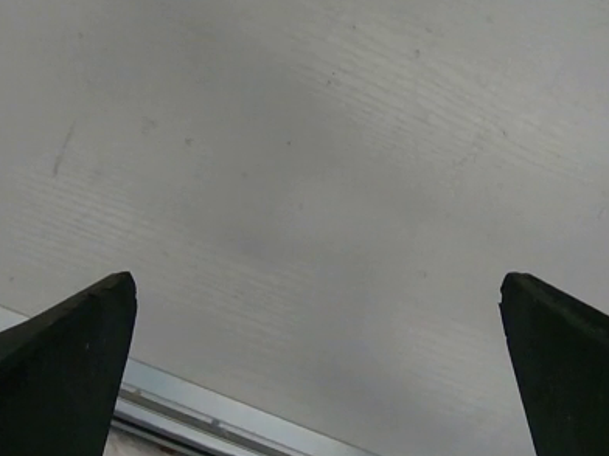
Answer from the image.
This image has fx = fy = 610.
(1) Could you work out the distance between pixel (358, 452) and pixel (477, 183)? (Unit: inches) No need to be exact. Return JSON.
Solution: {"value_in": 6}
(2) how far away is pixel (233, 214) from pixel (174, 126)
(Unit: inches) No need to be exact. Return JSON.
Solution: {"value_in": 2}
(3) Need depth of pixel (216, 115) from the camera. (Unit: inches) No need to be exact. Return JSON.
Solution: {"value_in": 12}
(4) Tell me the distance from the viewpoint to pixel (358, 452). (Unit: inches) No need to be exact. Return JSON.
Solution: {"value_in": 13}
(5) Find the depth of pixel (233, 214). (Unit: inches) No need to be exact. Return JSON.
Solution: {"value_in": 12}
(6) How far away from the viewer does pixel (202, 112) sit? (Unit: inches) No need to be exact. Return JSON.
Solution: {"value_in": 12}
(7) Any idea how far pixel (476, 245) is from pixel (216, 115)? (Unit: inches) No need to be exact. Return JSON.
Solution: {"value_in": 6}
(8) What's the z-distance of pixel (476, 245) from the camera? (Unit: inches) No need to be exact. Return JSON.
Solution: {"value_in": 12}
